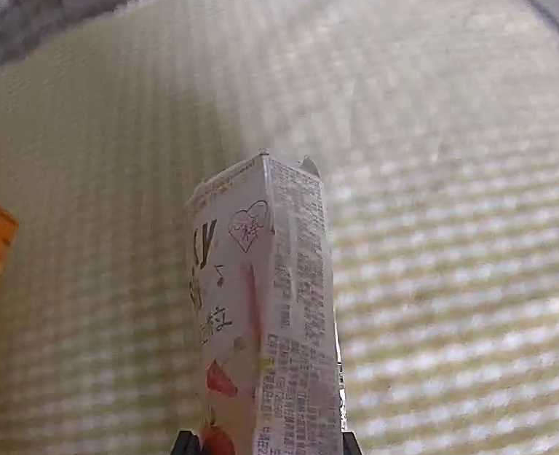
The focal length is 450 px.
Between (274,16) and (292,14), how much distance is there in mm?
13

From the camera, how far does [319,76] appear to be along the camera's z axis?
0.250 meters

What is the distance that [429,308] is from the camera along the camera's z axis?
0.539 feet

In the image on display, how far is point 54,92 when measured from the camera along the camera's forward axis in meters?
0.323

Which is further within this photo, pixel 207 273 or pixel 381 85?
pixel 381 85

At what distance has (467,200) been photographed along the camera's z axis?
0.187 meters

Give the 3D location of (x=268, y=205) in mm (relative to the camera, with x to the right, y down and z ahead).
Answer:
(-3, -6, 127)

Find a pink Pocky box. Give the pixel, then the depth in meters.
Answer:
(286, 429), 0.092 meters

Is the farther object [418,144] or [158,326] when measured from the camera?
[418,144]

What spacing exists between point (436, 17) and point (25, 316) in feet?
1.013

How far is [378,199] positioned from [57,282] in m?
0.165

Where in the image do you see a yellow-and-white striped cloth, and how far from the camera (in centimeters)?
(519, 297), 15.8 centimeters

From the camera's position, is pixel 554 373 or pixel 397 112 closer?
pixel 554 373

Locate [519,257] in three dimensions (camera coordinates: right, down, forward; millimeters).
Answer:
(99, 8, 167)

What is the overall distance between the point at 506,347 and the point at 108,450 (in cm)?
16.7

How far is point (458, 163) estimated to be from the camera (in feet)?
0.650

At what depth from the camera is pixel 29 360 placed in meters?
0.194

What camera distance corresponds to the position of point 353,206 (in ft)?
0.646

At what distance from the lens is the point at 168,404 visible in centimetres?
16.6
